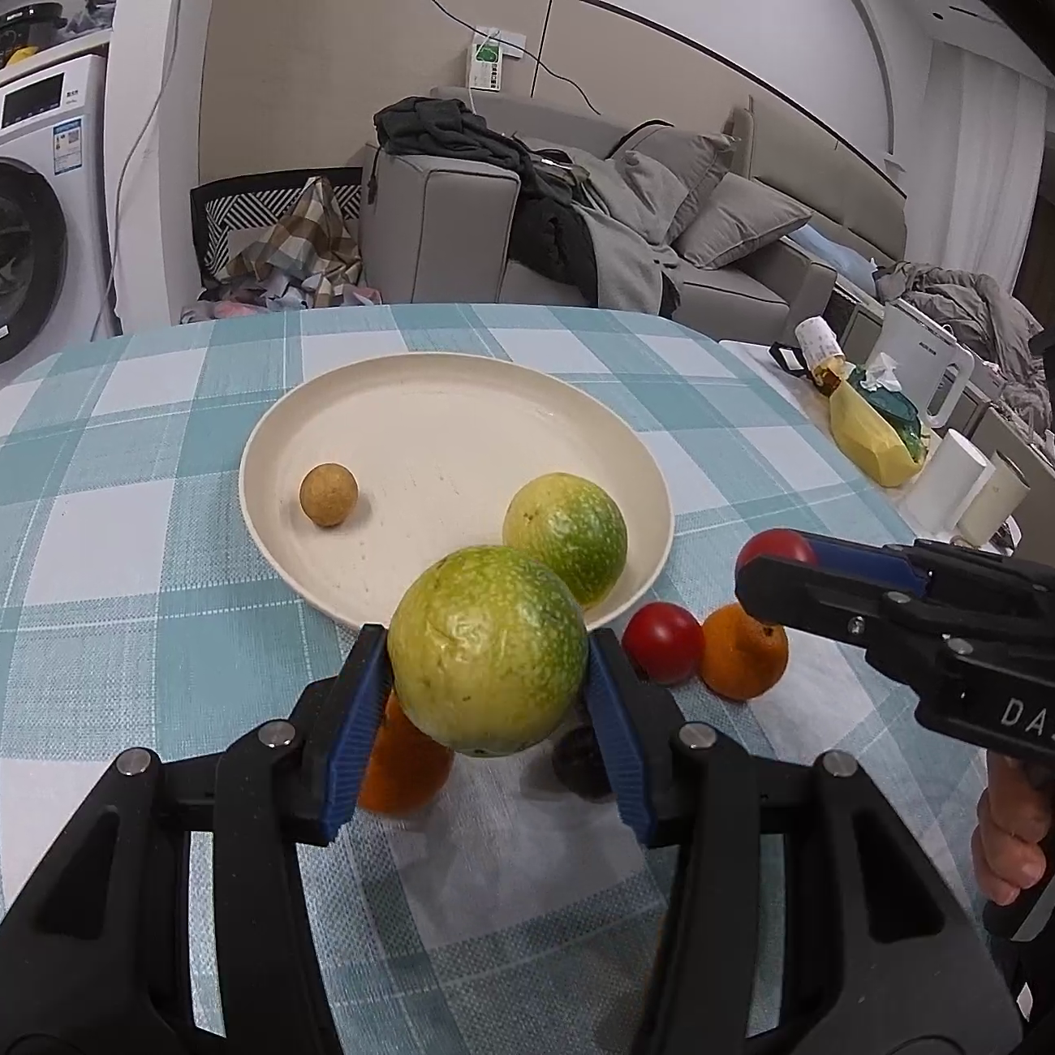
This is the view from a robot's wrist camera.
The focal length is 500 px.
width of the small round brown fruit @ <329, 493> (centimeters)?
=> It measures about 2.9 centimeters.
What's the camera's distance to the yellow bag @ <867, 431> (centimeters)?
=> About 57.4 centimeters.
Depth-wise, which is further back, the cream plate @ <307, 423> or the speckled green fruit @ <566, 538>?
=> The cream plate is further.
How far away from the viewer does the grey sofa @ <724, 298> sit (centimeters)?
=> It's 127.3 centimeters away.
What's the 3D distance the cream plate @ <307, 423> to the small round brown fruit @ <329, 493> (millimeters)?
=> Best guess: 77 millimeters.
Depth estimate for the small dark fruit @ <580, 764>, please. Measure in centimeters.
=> It's 15.9 centimeters away.
